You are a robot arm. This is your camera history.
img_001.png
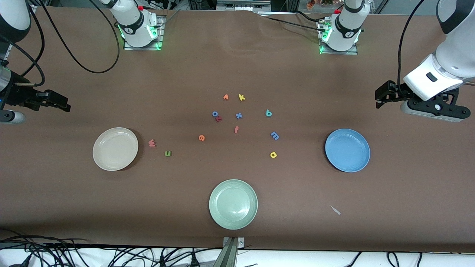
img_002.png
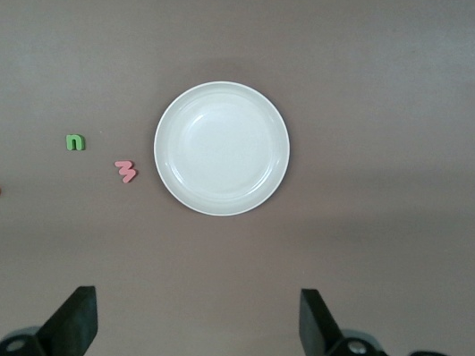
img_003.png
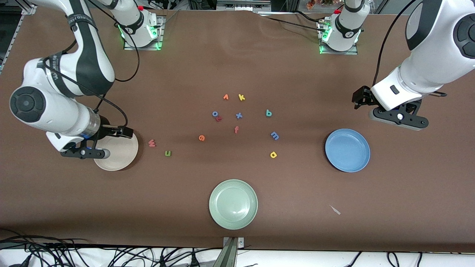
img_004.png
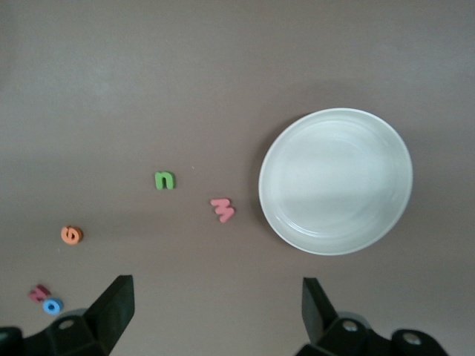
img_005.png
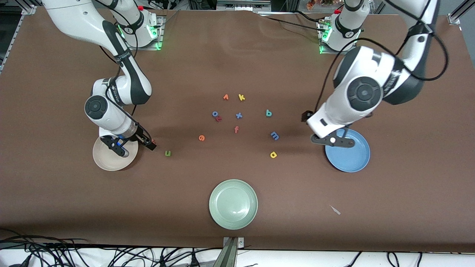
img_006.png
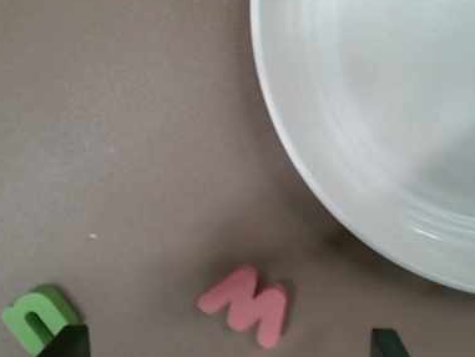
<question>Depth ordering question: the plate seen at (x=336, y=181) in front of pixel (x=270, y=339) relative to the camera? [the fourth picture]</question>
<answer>yes</answer>
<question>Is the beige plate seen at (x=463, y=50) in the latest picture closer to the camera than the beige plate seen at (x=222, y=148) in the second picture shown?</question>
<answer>yes</answer>
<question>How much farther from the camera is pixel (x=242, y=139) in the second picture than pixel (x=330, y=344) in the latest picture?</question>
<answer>32.2 centimetres</answer>
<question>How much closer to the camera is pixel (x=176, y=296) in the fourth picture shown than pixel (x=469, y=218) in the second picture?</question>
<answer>11.5 centimetres</answer>
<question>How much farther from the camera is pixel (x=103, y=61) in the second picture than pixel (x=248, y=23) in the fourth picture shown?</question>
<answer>15.4 centimetres</answer>
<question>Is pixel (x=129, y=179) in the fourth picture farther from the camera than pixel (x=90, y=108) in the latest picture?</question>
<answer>yes</answer>
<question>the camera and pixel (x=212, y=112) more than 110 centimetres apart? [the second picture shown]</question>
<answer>no</answer>
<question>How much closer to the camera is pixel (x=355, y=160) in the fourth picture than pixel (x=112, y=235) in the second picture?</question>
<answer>17.2 centimetres</answer>
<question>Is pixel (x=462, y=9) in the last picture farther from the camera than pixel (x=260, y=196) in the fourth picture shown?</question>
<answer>no</answer>
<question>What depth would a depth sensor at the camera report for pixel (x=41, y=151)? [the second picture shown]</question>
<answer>52.6 centimetres</answer>
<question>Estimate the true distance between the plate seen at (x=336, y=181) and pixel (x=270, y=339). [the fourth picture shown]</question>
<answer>28.0 centimetres</answer>
